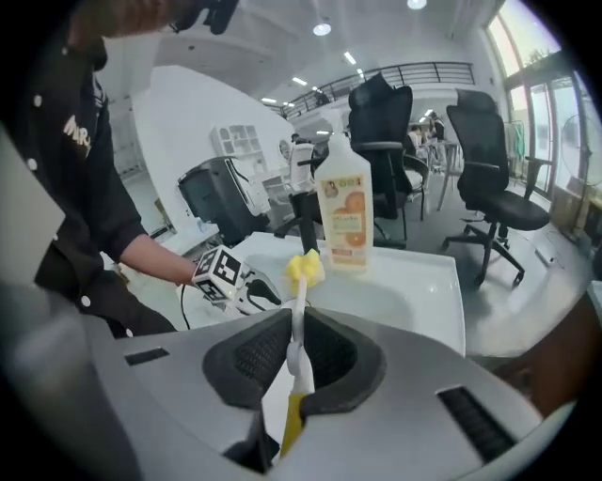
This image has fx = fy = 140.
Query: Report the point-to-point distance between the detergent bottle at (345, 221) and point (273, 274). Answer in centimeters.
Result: 32.0
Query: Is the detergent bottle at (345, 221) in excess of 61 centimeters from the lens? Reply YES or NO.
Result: NO
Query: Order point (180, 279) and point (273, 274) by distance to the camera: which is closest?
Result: point (180, 279)
